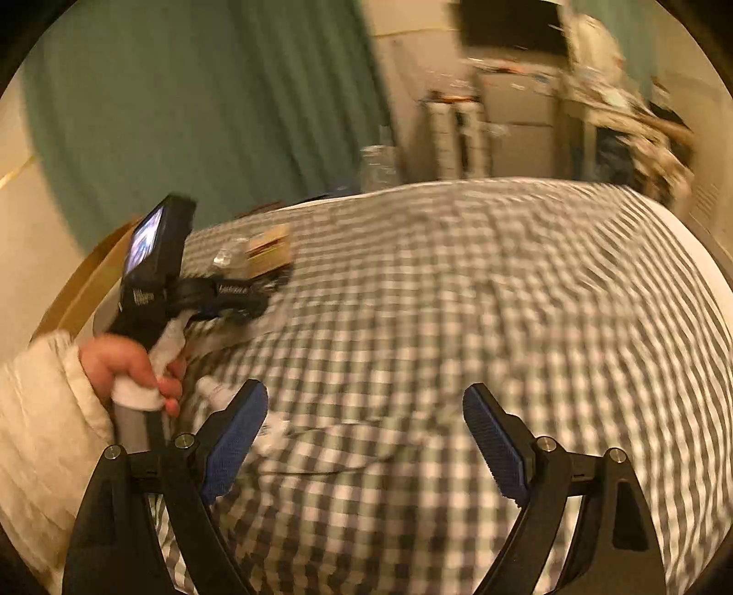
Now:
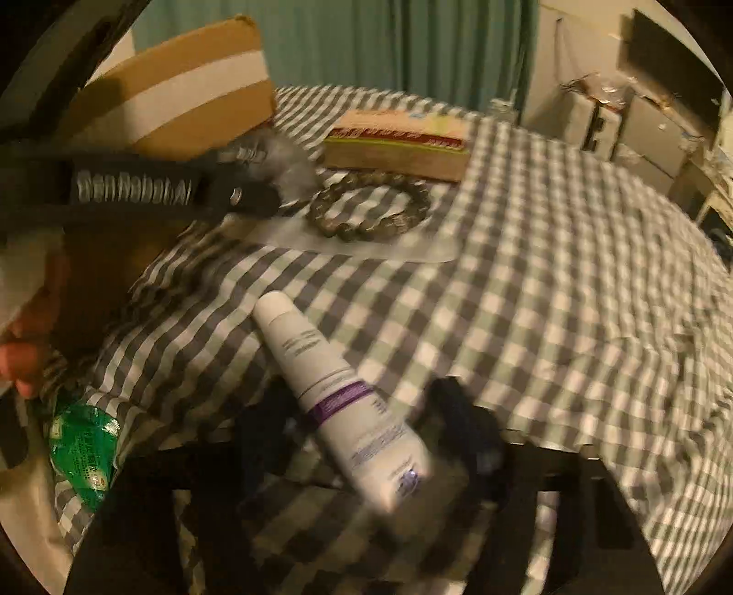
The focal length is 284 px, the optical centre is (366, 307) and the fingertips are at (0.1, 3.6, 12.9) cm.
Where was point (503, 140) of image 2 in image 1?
[317, 223]
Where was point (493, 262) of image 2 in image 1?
[306, 315]
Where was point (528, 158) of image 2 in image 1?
[334, 227]
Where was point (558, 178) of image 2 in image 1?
[356, 230]
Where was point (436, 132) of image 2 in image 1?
[264, 242]
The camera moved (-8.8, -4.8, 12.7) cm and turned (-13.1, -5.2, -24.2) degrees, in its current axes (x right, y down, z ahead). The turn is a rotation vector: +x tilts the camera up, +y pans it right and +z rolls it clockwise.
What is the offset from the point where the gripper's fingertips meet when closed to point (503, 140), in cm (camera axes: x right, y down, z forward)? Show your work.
In image 1: (317, 223)
Lens distortion: too large to triangulate
Depth ≈ 21.2 cm
Right of the camera ≈ 13.0 cm
Down from the camera ≈ -15.9 cm
Offset = (right, down, depth) - fingertips = (13.0, -15.9, 21.2) - (0.1, 3.6, 12.9) = (12.9, -19.5, 8.3) cm
Between the fingers? no
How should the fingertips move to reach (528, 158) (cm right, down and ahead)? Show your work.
In image 1: (334, 227)
Lens distortion: too large to triangulate
Depth ≈ 19.7 cm
Right of the camera ≈ 14.5 cm
Down from the camera ≈ -13.4 cm
Offset = (right, down, depth) - fingertips = (14.5, -13.4, 19.7) - (0.1, 3.6, 12.9) = (14.4, -17.0, 6.8) cm
Between the fingers? no
